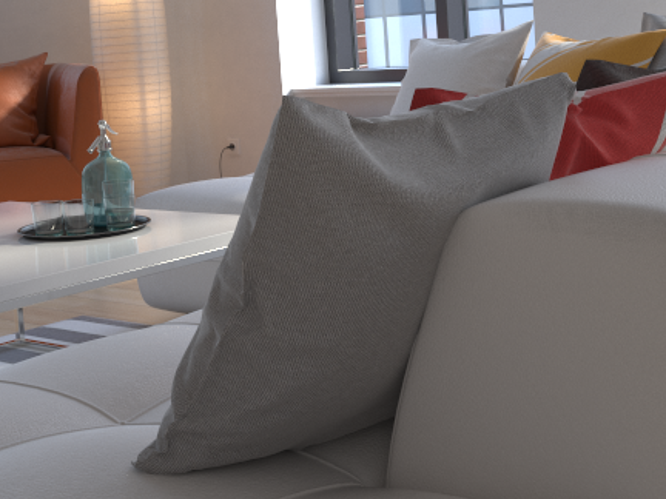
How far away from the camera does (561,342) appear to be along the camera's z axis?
4.67 feet

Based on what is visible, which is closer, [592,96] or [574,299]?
[574,299]

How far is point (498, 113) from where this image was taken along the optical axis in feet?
5.21

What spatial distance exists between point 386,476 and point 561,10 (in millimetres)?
3857

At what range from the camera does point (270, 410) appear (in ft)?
4.92

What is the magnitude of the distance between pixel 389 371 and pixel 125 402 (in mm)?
510

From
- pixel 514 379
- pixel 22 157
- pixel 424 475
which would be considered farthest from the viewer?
pixel 22 157

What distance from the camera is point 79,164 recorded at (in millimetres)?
5376

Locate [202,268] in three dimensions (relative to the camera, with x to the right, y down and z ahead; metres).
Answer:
(-0.39, 0.06, 4.06)

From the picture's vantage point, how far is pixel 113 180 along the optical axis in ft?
10.8

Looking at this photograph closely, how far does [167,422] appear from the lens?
153cm

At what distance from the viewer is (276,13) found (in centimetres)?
611

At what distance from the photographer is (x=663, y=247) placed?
1.34 metres

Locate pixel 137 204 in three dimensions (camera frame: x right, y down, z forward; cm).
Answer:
(-61, -14, 422)

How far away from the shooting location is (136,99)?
6.04 meters

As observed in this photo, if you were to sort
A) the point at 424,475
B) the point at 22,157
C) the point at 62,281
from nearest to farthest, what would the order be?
the point at 424,475 < the point at 62,281 < the point at 22,157

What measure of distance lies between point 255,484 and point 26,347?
8.62 ft

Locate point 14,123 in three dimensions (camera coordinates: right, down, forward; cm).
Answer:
(-132, -52, 556)

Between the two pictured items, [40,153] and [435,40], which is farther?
[40,153]

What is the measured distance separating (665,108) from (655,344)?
0.61 meters

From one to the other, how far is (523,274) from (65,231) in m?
2.05

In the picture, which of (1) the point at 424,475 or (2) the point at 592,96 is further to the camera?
(2) the point at 592,96

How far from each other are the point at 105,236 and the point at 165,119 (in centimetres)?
300
